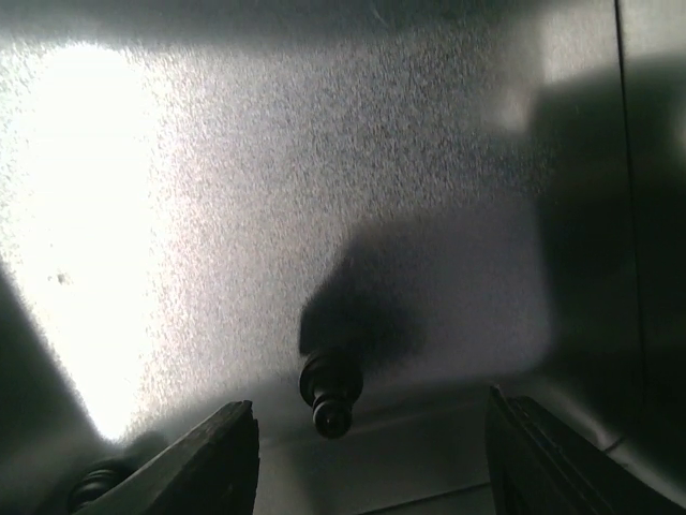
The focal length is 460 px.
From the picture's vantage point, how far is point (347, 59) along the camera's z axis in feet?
0.362

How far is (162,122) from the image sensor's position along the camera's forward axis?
4.37 inches

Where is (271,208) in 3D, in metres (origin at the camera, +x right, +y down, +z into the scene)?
(-0.017, -0.012, 0.115)

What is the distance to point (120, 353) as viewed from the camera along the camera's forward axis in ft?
0.395

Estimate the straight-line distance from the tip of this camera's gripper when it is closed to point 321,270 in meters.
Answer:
0.042

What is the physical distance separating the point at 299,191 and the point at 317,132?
15mm

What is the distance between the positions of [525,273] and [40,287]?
0.403 ft

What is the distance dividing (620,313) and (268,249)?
9.8cm

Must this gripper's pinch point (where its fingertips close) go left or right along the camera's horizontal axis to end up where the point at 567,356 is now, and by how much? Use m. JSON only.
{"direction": "right", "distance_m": 0.055}

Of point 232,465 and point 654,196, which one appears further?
point 654,196

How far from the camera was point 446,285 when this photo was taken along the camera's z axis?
4.73 inches

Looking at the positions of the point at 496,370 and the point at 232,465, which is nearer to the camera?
the point at 232,465

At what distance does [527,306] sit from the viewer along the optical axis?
0.401 ft

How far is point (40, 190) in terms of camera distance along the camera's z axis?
0.113 meters

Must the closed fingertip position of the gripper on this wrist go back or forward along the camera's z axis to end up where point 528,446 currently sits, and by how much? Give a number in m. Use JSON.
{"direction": "back", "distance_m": 0.020}

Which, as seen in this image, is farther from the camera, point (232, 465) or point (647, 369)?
point (647, 369)

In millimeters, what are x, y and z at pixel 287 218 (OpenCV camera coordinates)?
(-14, -10, 116)

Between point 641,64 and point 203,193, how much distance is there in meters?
0.112

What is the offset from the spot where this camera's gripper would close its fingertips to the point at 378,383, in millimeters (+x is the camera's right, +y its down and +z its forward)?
(2, -1, 29)

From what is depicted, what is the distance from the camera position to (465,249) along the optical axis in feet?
0.390

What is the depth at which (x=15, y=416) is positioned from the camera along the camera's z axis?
122mm

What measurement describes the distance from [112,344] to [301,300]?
0.162ft

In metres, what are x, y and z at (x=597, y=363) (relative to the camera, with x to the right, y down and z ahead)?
(0.073, 0.030, 0.126)

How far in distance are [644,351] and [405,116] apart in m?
0.092

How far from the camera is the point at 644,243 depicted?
116 millimetres
